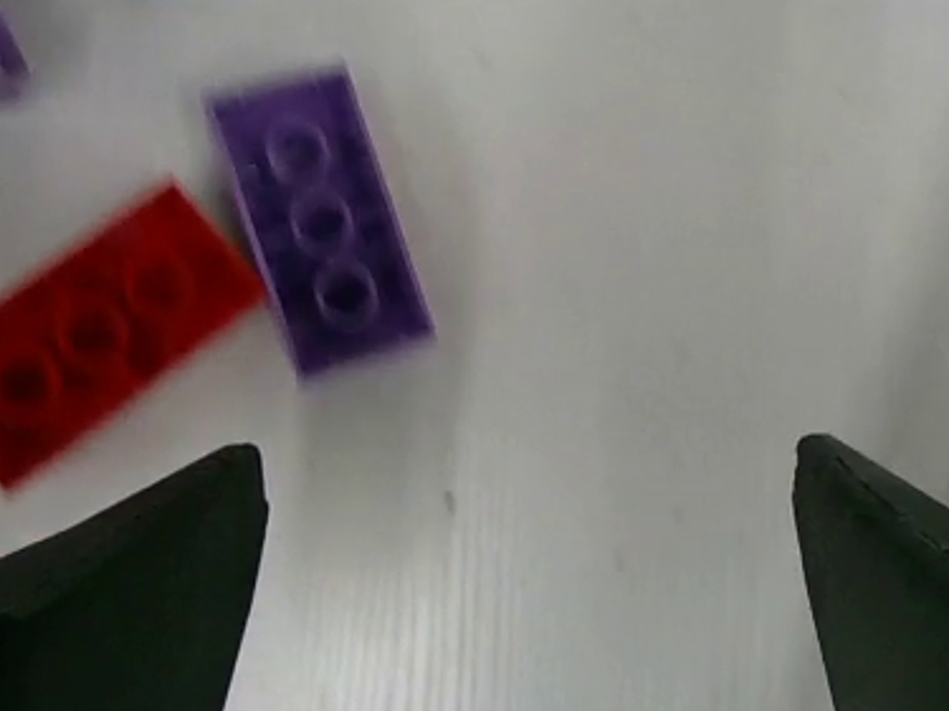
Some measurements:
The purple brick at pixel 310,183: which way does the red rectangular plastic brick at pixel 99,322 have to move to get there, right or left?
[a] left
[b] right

b

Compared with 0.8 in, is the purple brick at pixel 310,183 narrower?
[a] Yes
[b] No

b

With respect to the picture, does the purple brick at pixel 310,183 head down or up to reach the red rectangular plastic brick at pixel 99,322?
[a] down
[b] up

a

